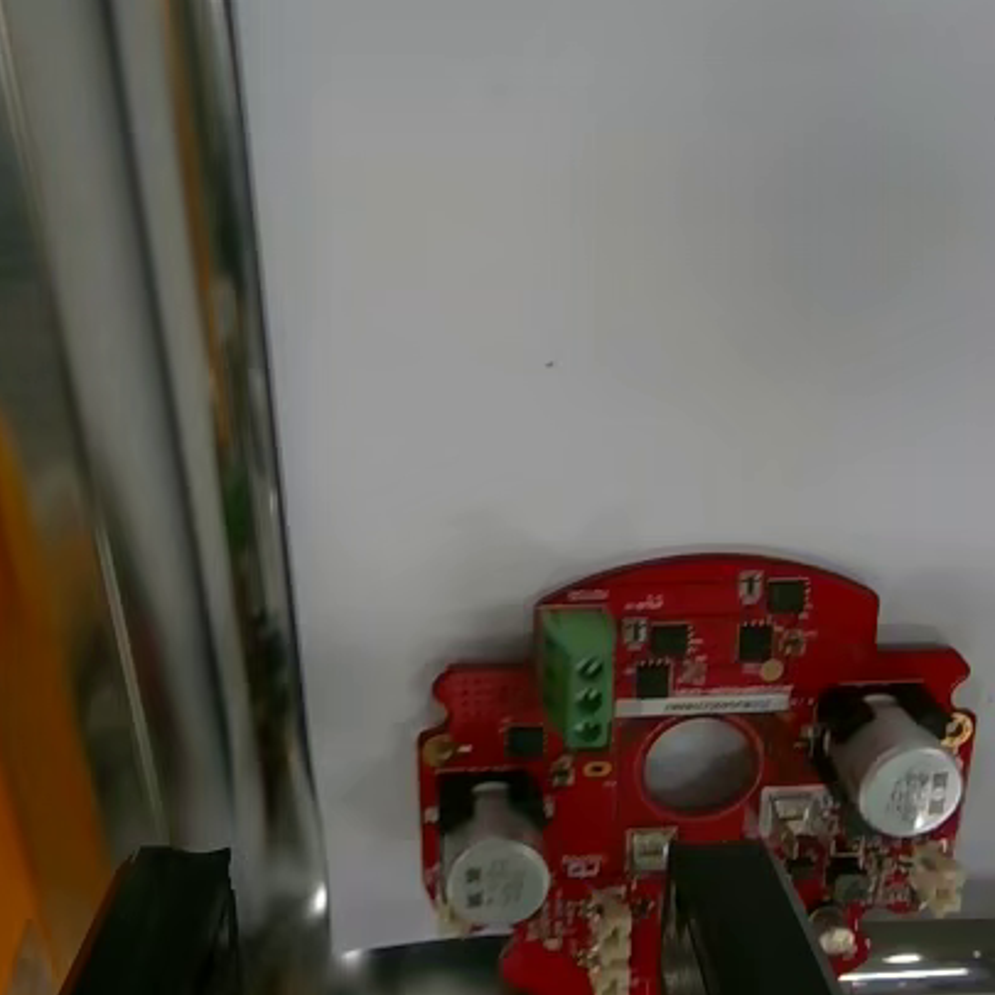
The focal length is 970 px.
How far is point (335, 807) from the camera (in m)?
0.166
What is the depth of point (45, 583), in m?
0.119
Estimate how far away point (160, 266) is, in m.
0.119
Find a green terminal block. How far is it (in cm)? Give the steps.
Position in the image: (576, 662)
Endpoints: (577, 610), (577, 750)
Span in pixels = 750 - 610 = 140 px
True span ≈ 2.0 cm
Distance = focal length · true span / span in pixels = 970 · 2.0 / 140 = 13.9 cm
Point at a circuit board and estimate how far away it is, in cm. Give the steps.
Position in the image: (563, 799)
Endpoints: (420, 799), (967, 774)
Span in pixels = √((967 - 420)² + (799 - 774)²) = 548 px
True span ≈ 8.3 cm
Distance = focal length · true span / span in pixels = 970 · 8.3 / 548 = 14.7 cm
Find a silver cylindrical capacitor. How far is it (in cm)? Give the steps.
Position in the image: (890, 772)
Endpoints: (856, 805), (929, 732)
Span in pixels = √((929 - 856)² + (805 - 732)²) = 103 px
True span ≈ 1.5 cm
Distance = focal length · true span / span in pixels = 970 · 1.5 / 103 = 14.1 cm
